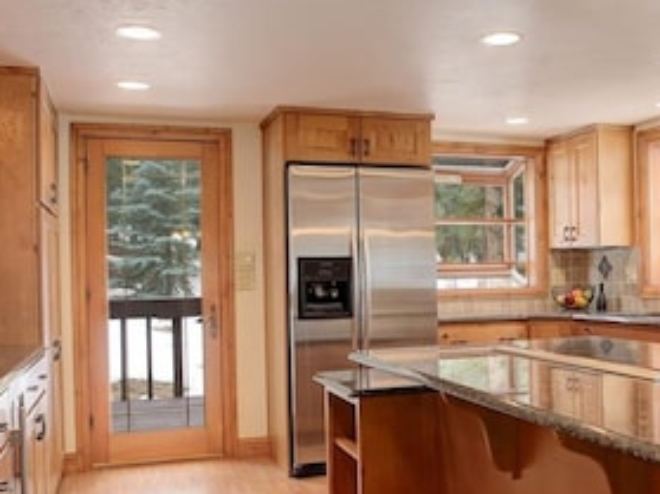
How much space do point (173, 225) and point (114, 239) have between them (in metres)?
0.38

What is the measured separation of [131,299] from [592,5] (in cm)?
356

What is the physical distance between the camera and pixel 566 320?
5421 millimetres

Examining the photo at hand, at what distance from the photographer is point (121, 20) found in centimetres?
339

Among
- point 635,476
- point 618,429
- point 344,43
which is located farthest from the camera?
point 344,43

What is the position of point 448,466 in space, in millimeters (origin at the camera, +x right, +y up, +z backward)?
(468, -866, -3084)

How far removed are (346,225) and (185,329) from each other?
1353 millimetres

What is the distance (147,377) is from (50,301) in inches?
45.2

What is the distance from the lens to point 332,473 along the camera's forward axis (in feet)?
11.7

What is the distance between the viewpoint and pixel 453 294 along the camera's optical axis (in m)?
6.01

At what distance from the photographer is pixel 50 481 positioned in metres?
4.16

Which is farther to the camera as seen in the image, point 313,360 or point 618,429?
point 313,360

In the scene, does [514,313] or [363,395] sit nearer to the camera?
[363,395]

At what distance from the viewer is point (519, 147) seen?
6.18 meters

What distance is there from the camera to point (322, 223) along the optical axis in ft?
16.7

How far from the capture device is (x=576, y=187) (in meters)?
5.78

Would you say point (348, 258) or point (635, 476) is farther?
point (348, 258)

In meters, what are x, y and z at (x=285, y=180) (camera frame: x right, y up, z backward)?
(-0.26, 0.40, -5.05)

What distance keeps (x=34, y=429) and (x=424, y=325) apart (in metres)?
2.60

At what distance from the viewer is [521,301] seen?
20.1ft

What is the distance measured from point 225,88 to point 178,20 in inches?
47.9

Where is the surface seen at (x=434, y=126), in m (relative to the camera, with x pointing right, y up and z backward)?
(0.75, 0.86, -5.72)

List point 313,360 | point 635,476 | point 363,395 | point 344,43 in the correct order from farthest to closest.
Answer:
point 313,360
point 344,43
point 363,395
point 635,476
